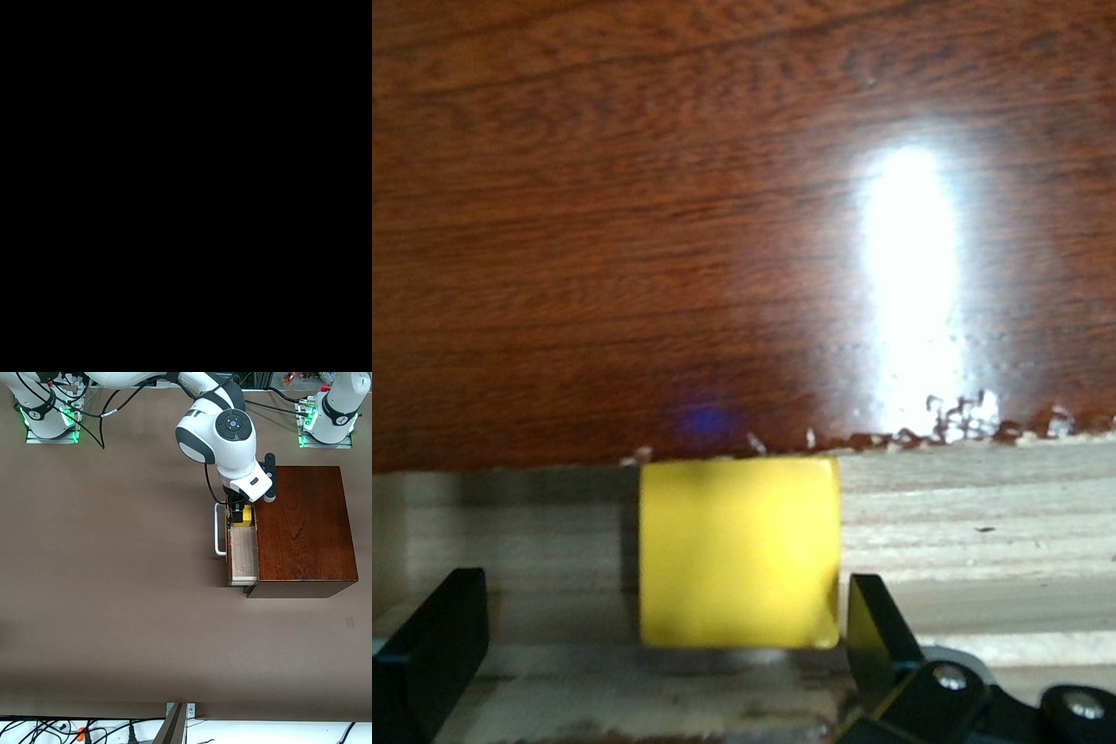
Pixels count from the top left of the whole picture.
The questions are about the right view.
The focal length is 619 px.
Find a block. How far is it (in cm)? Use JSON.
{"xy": [739, 553], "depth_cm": 15.5}
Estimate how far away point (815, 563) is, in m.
0.15
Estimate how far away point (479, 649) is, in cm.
14.6
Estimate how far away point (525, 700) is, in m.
0.16
